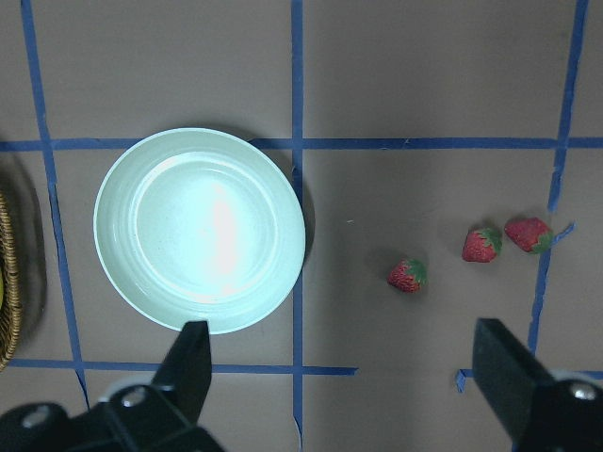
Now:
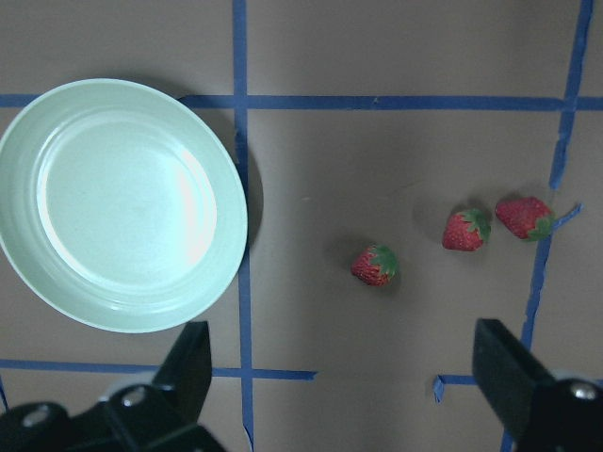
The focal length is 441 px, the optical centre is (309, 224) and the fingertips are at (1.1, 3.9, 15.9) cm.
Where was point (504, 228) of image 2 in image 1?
[512, 243]
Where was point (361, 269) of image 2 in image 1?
[397, 278]
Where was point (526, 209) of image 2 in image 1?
[530, 228]
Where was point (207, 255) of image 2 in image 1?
[269, 269]
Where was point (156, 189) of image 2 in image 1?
[226, 214]
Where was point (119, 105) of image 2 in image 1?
[201, 148]
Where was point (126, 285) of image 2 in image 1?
[200, 295]
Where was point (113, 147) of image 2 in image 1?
[192, 180]
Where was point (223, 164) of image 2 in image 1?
[285, 193]
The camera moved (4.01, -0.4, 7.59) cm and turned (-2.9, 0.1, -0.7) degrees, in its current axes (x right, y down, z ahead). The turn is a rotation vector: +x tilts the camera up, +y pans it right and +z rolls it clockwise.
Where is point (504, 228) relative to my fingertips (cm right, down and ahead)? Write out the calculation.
Same point in image 1: (512, 243)
Lens distortion: small
Without the rotation = (512, 243) rotated by (2.9, -0.1, 0.7) degrees = (511, 223)
Disparity in x = 511 - 504 = 7 px, too small to triangulate
Estimated depth ≈ 34.3 cm
Right of the camera = (x - centre x) × depth / focal length = (504 - 309) × 34.3 / 441 = 15.2 cm
Down from the camera = (y - centre y) × depth / focal length = (228 - 224) × 34.3 / 441 = 0.3 cm
From the fingertips = (right, down, depth) - fingertips = (15.2, 0.3, 34.3) - (1.1, 3.9, 15.9) = (14.1, -3.6, 18.4) cm
Between the fingers? no
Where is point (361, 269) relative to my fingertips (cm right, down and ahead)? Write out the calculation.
Same point in image 1: (397, 278)
Lens distortion: small
Without the rotation = (397, 278) rotated by (2.9, -0.1, 0.7) degrees = (395, 257)
Disparity in x = 395 - 361 = 34 px
Pixels from centre = 395 - 309 = 86 px
Depth = (focal length × move right - pixels from centre × move ahead) / disparity = (441 × 4.01 - 86 × 7.59) / 34 = (1768.41 - 652.74) / 34 = 1115.67 / 34 = 32.8 cm
Right of the camera = (x - centre x) × depth / focal length = (361 - 309) × 32.8 / 441 = 3.9 cm
Down from the camera = (y - centre y) × depth / focal length = (269 - 224) × 32.8 / 441 = 3.3 cm
From the fingertips = (right, down, depth) - fingertips = (3.9, 3.3, 32.8) - (1.1, 3.9, 15.9) = (2.8, -0.6, 16.9) cm
Between the fingers? no
